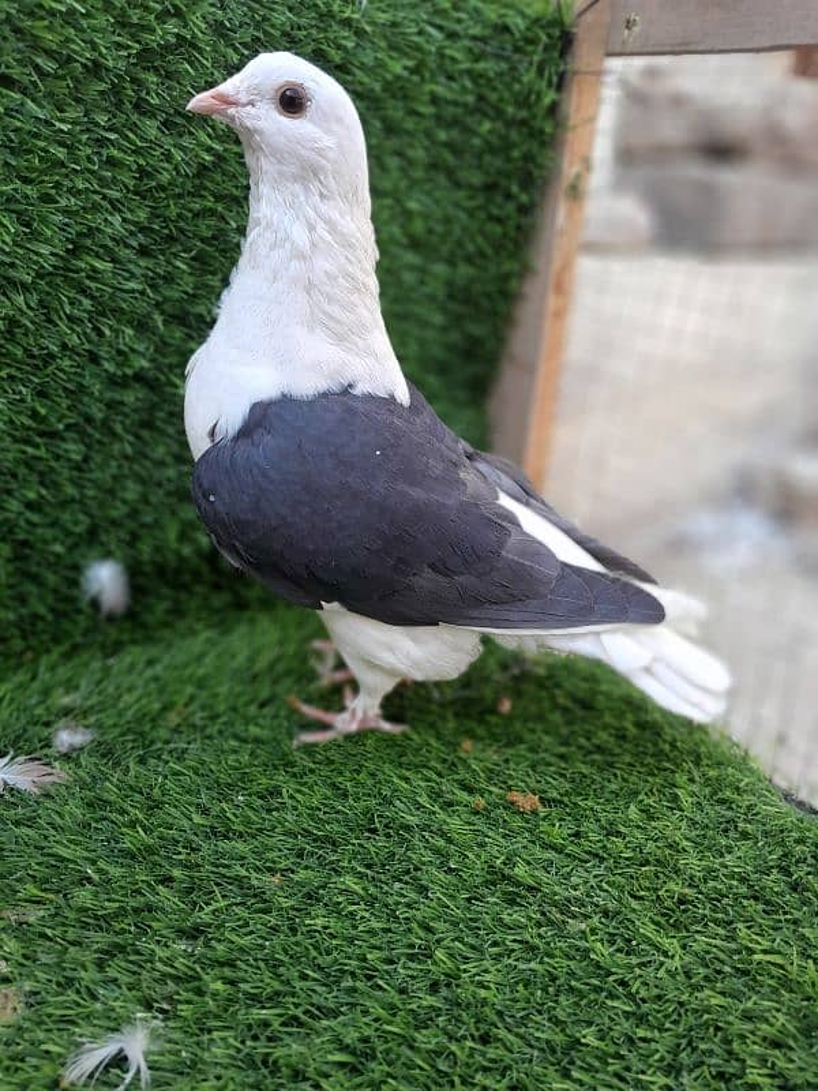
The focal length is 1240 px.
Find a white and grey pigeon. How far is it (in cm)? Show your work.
Location: (382, 452)
Edge pixels: (191, 102), (693, 719)
Span in the image = sqrt((693 - 191)^2 + (719 - 102)^2) = 795 px
Actual span: about 30.0 cm
Depth = focal length * actual span / span in the image = 1240 * 30.0 / 795 = 46.8 cm
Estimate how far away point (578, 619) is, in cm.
49.3
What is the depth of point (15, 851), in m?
0.47
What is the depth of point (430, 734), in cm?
54.9
